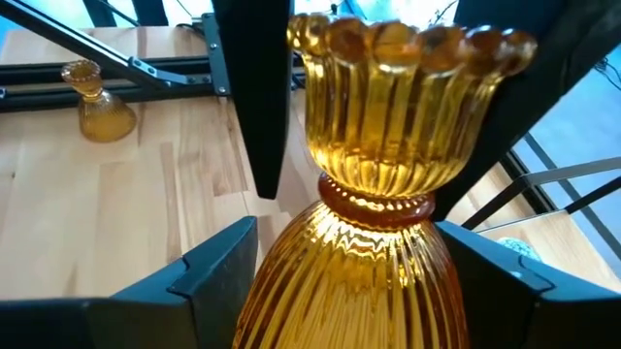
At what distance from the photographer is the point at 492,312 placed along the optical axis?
70 millimetres

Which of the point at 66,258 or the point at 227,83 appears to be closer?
the point at 66,258

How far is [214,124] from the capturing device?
44.6cm

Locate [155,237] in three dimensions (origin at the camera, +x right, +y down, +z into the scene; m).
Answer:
(-0.180, 0.070, 0.348)

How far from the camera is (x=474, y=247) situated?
0.078 m

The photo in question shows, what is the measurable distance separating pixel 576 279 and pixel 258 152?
7.0 cm

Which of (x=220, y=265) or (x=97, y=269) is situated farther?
(x=97, y=269)

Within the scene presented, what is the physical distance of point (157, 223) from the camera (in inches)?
14.05

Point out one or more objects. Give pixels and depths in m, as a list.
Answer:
- amber holder (377, 194): 0.067 m

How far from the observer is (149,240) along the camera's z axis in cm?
34.5

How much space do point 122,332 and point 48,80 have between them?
53.1 cm

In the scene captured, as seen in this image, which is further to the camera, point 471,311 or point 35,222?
point 35,222

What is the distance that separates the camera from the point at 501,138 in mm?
62

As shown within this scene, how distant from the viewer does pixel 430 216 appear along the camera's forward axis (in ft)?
0.268

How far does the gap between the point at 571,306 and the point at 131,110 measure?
49.1cm

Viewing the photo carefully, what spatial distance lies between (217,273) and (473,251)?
0.200ft

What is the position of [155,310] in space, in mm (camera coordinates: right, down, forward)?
(-25, 21, 48)

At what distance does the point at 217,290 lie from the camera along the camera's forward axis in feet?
0.229
